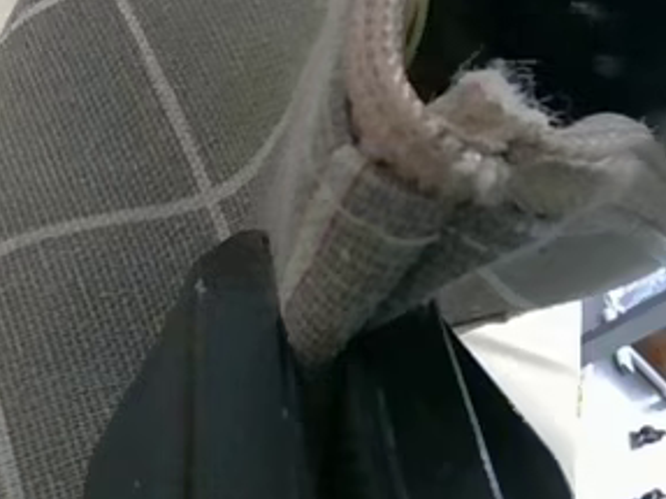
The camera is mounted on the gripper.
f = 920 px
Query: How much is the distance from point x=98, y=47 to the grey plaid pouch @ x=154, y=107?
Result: 1.5 centimeters
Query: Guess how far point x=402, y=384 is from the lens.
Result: 6.6 centimeters
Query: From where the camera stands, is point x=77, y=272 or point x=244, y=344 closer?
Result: point x=244, y=344
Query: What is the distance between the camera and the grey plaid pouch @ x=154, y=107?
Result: 12.3 centimeters
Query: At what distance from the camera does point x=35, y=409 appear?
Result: 10.1 centimeters
